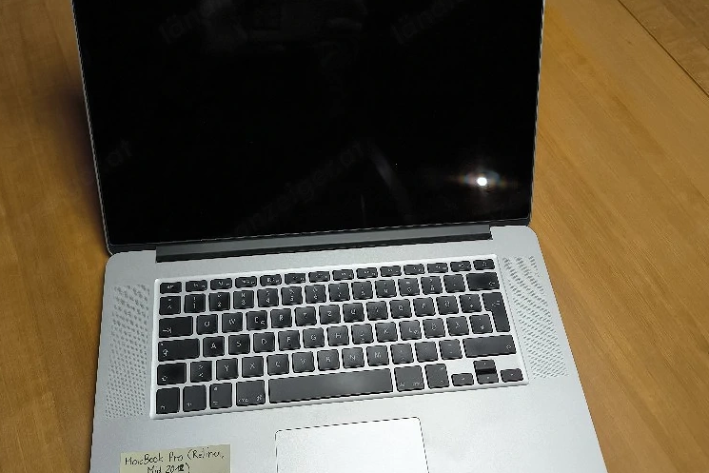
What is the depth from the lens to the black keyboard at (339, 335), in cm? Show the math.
Edges: (156, 352), (510, 321)
Real span across the view ≈ 27.8 cm
Span in the image = √((510 - 156)² + (352 - 321)²) = 355 px
Focal length ≈ 660 px
Depth = focal length · real span / span in the image = 660 · 27.8 / 355 = 51.7 cm
